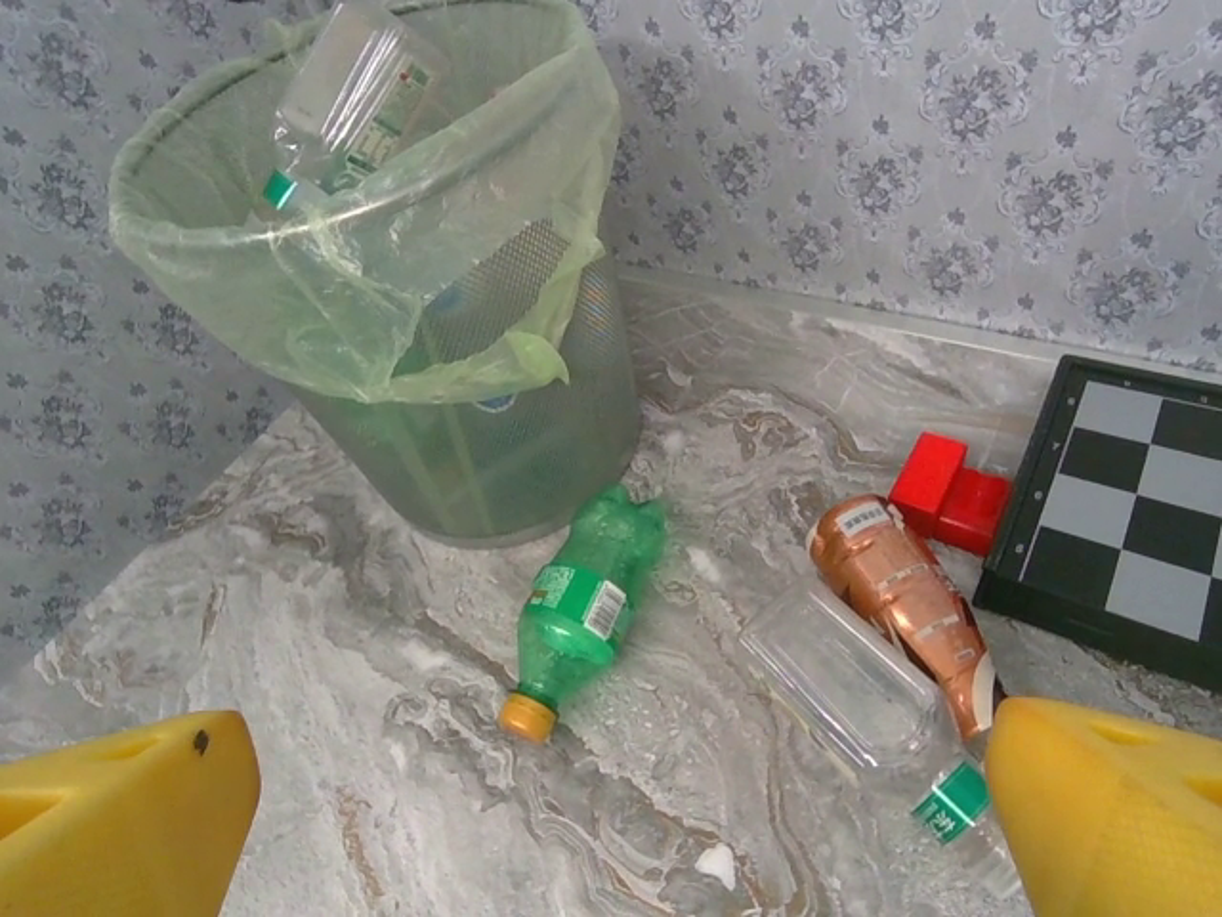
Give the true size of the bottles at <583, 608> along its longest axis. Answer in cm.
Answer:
About 16.0 cm, I think.
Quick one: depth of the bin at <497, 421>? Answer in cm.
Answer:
Depth: 43.3 cm.
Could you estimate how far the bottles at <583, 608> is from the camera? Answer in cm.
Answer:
Maybe 42.4 cm.
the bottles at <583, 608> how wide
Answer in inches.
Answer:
2.4 in wide.
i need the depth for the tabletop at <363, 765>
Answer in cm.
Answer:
Around 45.3 cm.
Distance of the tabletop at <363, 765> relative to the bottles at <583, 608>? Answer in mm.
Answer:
Somewhere around 173 mm.
